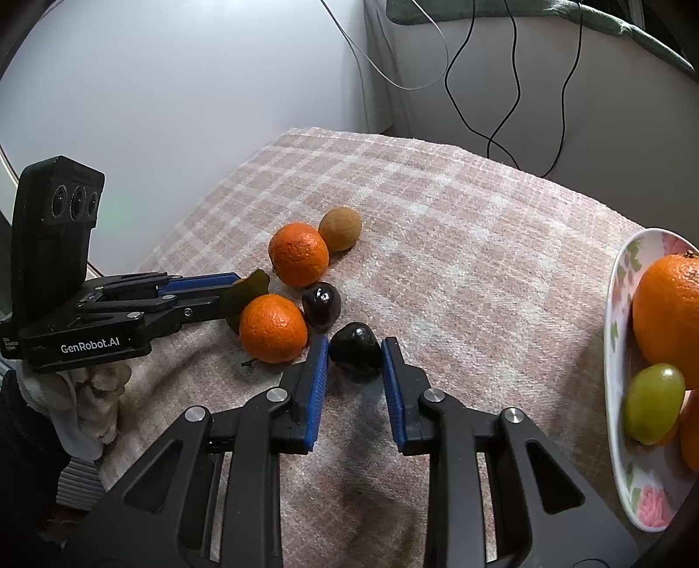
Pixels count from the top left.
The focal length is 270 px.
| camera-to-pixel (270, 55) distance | 11.0 inches. |
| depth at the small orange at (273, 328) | 4.9 inches. |
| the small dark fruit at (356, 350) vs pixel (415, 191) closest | The small dark fruit at (356, 350). |
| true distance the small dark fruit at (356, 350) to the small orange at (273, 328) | 1.7 inches. |
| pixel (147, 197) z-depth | 10.0 inches. |
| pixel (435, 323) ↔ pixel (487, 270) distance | 1.8 inches. |
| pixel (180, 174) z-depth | 10.9 inches. |
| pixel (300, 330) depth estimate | 5.2 inches. |
